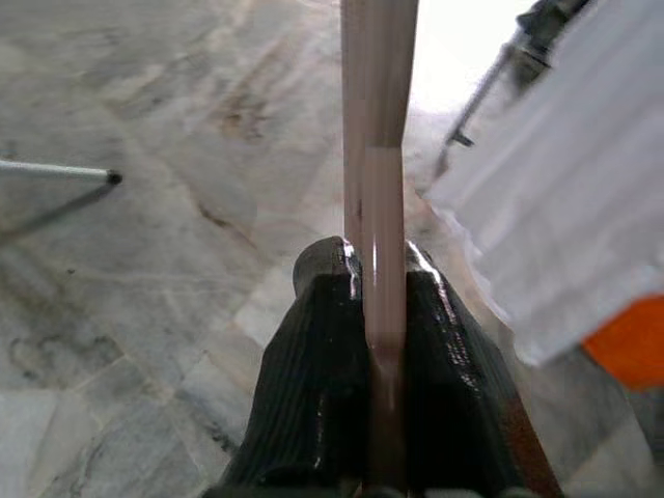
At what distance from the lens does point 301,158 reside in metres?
1.009

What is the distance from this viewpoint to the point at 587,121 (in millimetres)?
667

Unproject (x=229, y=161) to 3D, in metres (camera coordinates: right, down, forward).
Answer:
(-0.232, -0.190, 0.950)

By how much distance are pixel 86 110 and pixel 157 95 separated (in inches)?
6.18

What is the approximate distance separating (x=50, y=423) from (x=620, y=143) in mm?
945

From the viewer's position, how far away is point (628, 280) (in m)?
0.598

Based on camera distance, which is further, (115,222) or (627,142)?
(115,222)

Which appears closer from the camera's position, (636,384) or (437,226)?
(636,384)

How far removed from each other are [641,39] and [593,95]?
0.289ft

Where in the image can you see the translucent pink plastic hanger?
(379, 115)

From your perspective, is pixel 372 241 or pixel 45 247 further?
pixel 45 247

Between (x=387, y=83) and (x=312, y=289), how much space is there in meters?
0.033

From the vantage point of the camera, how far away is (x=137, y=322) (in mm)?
745

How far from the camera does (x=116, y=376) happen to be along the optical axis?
68.8 centimetres

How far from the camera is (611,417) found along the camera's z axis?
86.1 cm

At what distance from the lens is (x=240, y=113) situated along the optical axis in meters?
1.036

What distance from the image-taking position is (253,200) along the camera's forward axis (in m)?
0.913

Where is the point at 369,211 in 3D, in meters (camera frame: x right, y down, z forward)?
(0.005, -0.005, 0.062)
